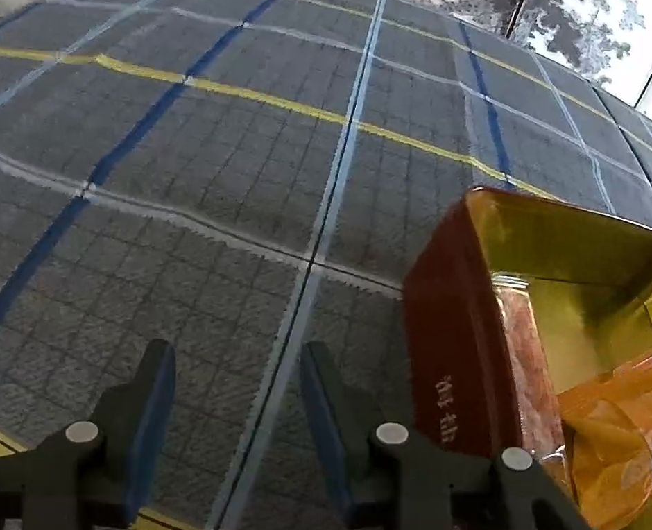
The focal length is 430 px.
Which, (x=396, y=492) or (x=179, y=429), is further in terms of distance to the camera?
(x=179, y=429)

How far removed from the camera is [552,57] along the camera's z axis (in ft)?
2.81

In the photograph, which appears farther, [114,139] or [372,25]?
[372,25]

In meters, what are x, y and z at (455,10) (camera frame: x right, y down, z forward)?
(0.329, -0.567, 0.827)

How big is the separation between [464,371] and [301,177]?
0.12 meters

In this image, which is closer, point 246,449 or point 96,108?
point 246,449

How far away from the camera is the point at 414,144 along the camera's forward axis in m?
0.24

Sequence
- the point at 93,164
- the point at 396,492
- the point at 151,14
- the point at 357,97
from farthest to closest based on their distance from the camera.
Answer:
the point at 151,14 > the point at 357,97 > the point at 93,164 > the point at 396,492

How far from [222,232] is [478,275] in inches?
3.94

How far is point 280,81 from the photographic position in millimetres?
252

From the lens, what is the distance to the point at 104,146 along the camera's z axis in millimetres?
183

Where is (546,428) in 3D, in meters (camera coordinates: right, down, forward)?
(0.079, 0.056, 0.127)

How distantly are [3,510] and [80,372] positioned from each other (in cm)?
6.9

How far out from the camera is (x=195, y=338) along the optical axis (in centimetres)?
13.8

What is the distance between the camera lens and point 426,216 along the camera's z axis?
0.20 m

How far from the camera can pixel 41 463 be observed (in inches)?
2.34

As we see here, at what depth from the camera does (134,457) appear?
2.74 inches

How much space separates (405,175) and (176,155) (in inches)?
4.64

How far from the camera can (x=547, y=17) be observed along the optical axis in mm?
781

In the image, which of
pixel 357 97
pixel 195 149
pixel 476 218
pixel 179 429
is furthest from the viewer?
pixel 357 97

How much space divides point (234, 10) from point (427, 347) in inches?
12.79

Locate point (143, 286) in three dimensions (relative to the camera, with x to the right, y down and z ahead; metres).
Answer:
(-0.065, 0.008, 0.144)

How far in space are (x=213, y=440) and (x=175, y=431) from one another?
12 millimetres
